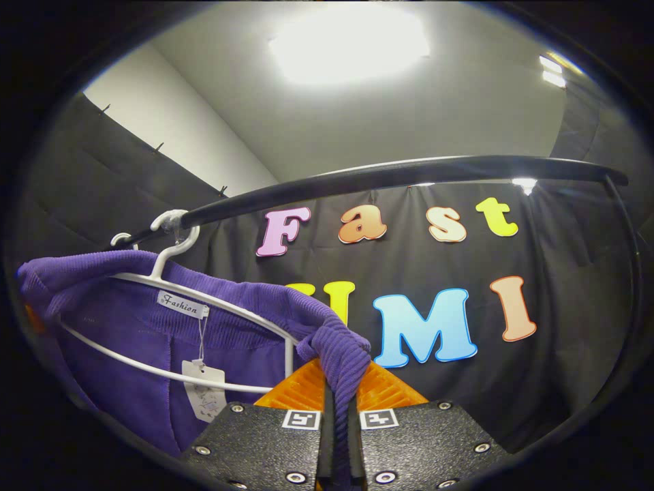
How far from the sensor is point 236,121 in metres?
1.831

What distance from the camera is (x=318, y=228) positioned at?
3.395 feet

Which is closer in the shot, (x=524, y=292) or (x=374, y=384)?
(x=374, y=384)

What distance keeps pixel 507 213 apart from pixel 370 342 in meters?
0.929

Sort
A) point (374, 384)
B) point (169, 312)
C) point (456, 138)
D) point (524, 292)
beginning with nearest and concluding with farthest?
point (374, 384) < point (169, 312) < point (524, 292) < point (456, 138)

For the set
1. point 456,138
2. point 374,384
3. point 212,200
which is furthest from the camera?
point 456,138

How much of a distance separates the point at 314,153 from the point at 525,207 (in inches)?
86.16

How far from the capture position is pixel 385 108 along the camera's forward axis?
1665mm

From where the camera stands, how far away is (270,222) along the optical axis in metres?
1.134

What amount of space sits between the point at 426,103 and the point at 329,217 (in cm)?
175.7

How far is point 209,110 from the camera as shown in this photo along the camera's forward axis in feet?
5.096

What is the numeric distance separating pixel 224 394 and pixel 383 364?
592 millimetres

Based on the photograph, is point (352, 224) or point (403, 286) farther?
point (352, 224)

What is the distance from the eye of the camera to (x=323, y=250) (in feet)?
3.107

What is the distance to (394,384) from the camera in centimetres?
8.6

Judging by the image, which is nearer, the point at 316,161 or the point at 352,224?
the point at 352,224

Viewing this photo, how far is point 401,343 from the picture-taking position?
0.614 metres

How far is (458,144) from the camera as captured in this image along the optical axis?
1.926 metres

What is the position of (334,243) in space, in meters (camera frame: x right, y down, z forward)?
(0.031, -0.008, 0.955)

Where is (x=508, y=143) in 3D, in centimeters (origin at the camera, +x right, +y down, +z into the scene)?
(215.3, -143.4, 166.2)

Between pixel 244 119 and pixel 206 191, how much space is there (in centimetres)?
125.7

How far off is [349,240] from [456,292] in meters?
0.502

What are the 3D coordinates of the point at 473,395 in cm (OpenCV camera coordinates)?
(45.3, 53.7, 40.7)
